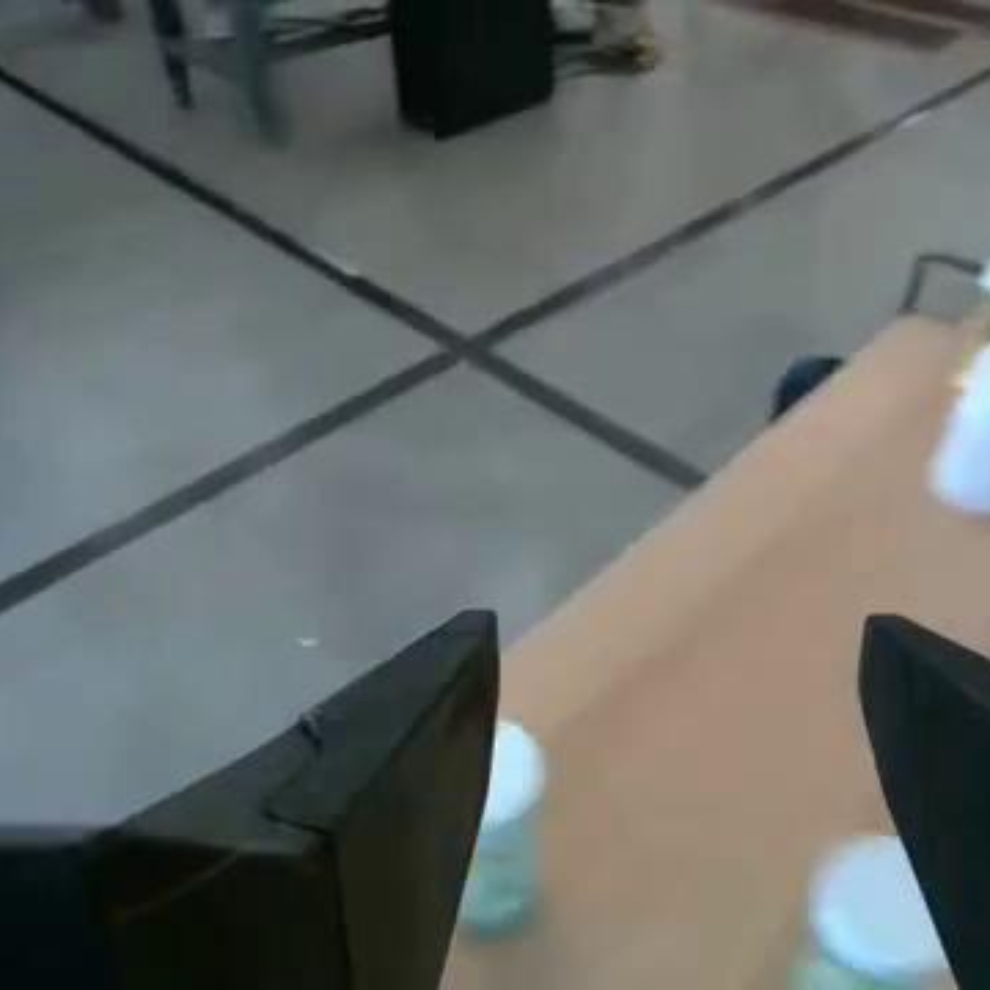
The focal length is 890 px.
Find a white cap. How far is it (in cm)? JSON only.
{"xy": [515, 771], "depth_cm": 18.9}
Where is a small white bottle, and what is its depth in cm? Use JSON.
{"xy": [496, 906], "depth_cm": 21.6}
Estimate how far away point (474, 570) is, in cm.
161.7
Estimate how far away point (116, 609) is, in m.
1.533
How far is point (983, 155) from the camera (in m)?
3.135
